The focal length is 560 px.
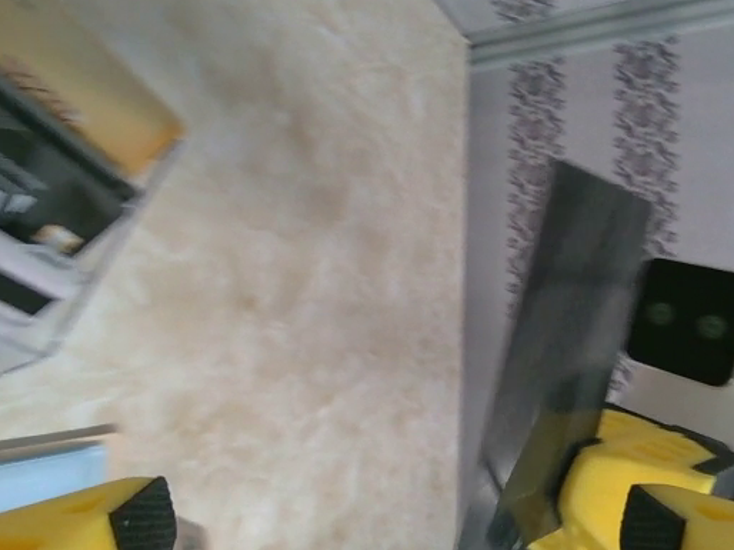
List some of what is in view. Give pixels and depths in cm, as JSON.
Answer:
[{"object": "card holder", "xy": [33, 200], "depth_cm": 20.2}, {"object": "dark card", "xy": [561, 342], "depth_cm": 11.6}]

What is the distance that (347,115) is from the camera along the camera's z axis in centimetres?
47.0

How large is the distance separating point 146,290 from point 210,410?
0.08 m

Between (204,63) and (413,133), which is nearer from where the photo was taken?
(204,63)

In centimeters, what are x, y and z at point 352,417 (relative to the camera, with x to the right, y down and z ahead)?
(-1.2, 12.0, 46.7)

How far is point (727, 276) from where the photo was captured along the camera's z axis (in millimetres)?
191

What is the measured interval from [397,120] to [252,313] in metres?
0.27

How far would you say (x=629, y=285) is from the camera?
130mm

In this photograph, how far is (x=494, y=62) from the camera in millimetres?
774

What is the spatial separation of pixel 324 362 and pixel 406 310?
0.480 feet

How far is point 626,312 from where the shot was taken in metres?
0.13

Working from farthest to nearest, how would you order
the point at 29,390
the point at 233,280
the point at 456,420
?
the point at 456,420 → the point at 233,280 → the point at 29,390

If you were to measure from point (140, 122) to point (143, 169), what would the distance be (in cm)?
2.0

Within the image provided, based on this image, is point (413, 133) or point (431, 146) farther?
point (431, 146)

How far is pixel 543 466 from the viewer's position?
0.12 metres

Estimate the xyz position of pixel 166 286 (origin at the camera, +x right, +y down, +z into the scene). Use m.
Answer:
(-0.108, 0.006, 0.307)

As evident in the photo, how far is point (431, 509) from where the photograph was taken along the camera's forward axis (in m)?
0.61

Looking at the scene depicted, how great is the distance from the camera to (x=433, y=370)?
61.3 centimetres
